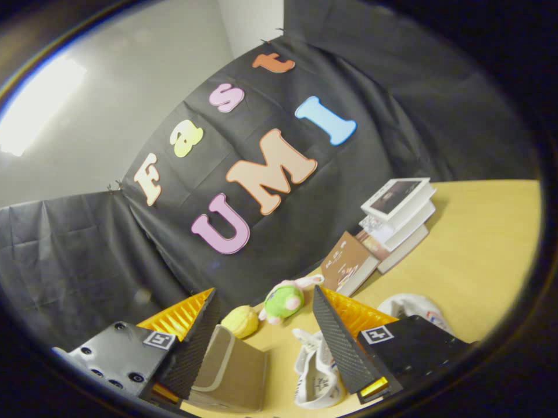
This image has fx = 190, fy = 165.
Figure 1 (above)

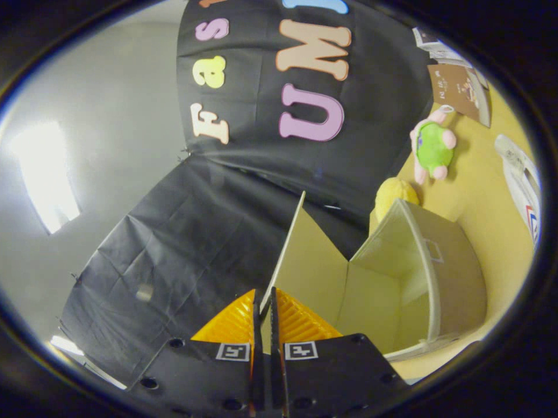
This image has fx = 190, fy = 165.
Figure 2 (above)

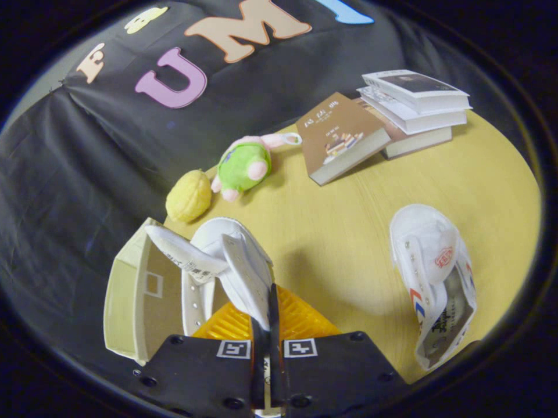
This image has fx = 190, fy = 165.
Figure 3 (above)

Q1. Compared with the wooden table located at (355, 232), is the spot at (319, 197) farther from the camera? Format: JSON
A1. {"value": true}

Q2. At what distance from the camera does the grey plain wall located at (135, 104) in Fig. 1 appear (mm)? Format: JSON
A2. {"value_mm": 889}

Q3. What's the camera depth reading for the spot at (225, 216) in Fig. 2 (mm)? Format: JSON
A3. {"value_mm": 966}

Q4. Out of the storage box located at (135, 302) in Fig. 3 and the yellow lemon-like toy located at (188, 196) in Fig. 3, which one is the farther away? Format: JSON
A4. {"value": "yellow lemon-like toy"}

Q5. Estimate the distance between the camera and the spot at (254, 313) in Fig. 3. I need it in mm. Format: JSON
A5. {"value_mm": 94}

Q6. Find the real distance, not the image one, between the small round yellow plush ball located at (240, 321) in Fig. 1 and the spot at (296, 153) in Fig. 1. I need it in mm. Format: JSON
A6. {"value_mm": 869}

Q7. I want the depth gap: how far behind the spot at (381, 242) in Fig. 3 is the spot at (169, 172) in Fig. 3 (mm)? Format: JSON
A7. {"value_mm": 680}

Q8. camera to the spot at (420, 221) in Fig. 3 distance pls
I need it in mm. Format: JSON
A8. {"value_mm": 167}

